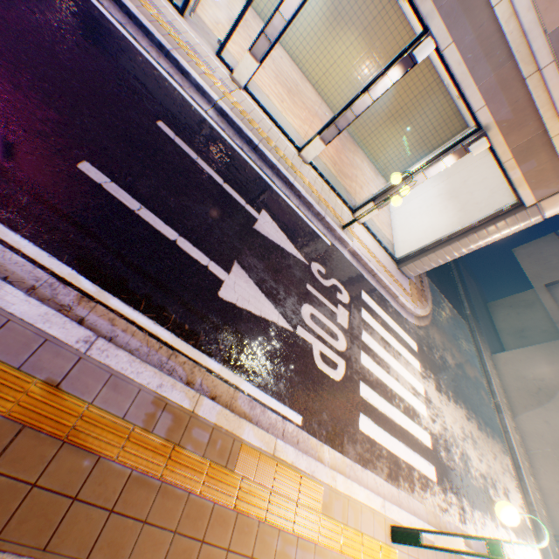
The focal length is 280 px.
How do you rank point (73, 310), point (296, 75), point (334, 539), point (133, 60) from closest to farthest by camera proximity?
point (73, 310) < point (334, 539) < point (133, 60) < point (296, 75)

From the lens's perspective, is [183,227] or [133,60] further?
[133,60]

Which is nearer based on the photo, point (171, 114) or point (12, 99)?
point (12, 99)

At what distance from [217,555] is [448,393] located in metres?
9.67

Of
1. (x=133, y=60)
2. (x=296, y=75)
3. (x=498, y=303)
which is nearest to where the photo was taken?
(x=133, y=60)

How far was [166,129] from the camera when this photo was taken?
18.2 feet

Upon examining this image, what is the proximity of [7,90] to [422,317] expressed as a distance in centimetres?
1279

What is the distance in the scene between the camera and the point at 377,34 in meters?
12.1

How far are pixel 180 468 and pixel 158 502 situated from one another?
33cm

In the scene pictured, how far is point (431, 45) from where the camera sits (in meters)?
6.36

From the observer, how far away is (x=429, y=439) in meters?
7.56

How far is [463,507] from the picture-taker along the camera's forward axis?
7.30 m

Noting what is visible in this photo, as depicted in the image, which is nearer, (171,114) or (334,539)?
(334,539)

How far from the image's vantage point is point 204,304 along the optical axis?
14.6 ft

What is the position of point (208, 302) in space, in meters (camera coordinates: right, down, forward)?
(-1.15, 0.37, 4.50)

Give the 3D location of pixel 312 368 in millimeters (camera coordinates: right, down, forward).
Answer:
(650, 1758, 5543)

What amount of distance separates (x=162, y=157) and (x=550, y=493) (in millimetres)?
18294

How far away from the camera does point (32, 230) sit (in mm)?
3240

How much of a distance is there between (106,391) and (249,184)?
5.29 meters

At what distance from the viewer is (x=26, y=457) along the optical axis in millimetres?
2330

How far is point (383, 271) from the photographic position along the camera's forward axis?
394 inches

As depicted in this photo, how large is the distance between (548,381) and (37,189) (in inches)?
790

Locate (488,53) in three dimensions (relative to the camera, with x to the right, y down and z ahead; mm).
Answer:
(4879, -5267, 6520)
